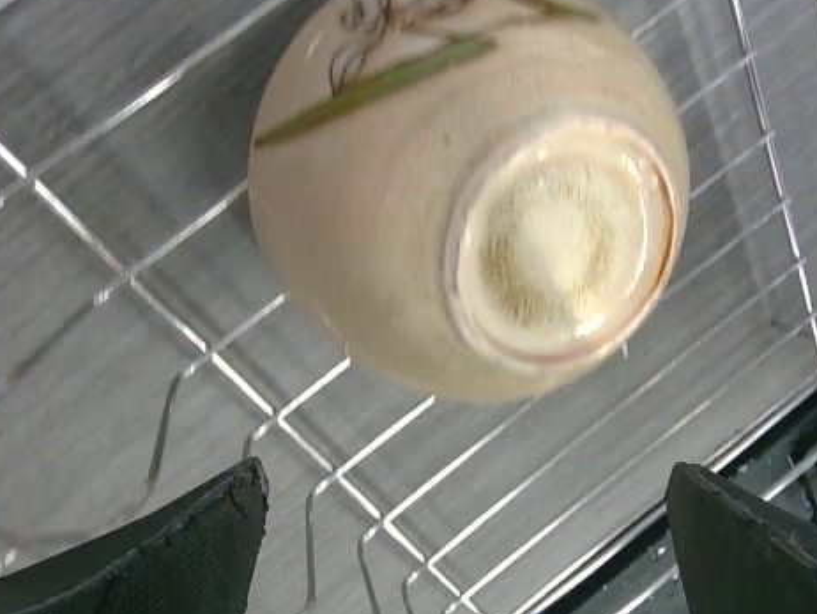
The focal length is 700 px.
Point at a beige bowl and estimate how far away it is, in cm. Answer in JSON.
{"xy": [471, 161], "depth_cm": 13.5}
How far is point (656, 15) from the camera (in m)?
0.231
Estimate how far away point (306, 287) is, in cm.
16.4
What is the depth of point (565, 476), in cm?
32.0
